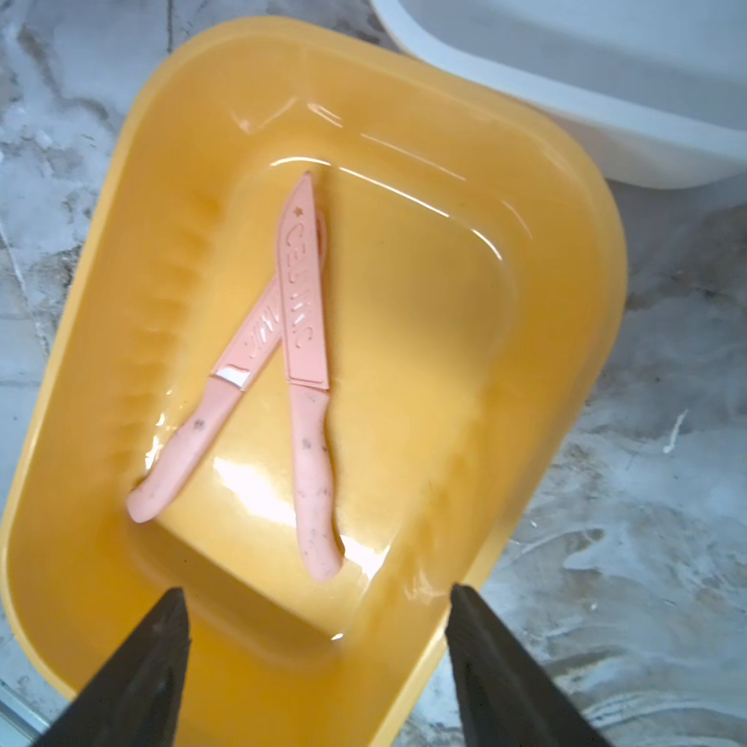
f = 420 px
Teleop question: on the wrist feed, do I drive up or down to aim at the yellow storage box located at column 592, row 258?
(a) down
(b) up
b
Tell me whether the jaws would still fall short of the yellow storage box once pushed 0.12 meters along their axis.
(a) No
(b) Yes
a
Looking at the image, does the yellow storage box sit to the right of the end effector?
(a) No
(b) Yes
b
